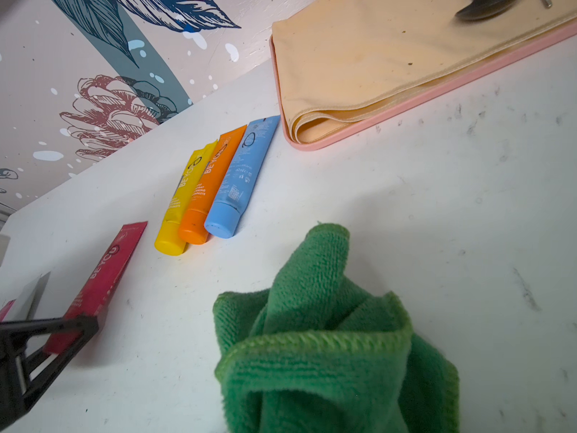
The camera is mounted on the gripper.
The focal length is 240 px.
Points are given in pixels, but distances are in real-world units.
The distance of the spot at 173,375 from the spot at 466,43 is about 32.1 centimeters.
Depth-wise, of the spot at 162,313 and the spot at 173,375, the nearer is the spot at 173,375.
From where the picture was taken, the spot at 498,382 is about 11.4 centimeters away.
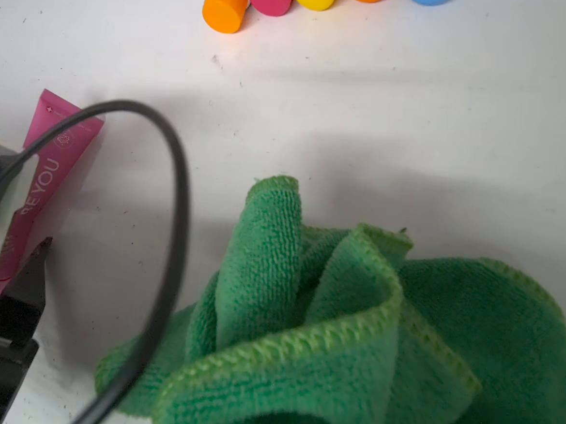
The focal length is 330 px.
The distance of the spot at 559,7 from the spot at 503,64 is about 2.9 centimeters.
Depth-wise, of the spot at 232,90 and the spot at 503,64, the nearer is the spot at 503,64.
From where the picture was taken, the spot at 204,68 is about 18.5 centimeters away.
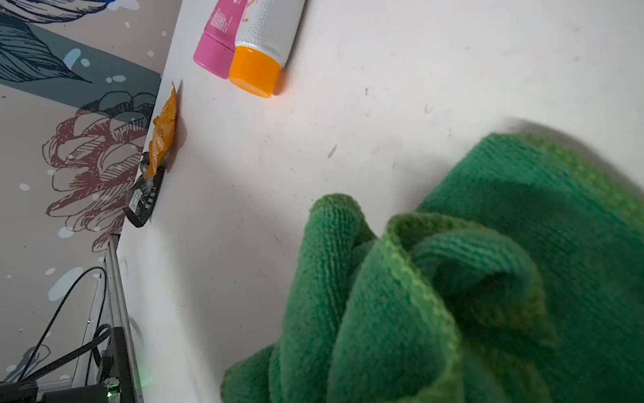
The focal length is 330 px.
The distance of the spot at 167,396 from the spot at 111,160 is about 42.0 centimeters.
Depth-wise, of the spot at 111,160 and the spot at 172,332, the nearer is the spot at 172,332.
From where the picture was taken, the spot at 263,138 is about 20.0 centimeters away.
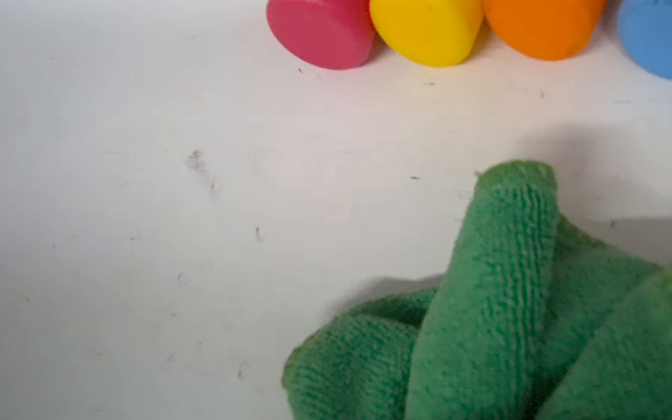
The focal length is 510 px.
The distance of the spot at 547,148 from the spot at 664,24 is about 3.3 centimeters.
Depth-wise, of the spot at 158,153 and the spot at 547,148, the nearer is the spot at 547,148.
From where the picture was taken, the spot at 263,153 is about 13.0 centimeters away.
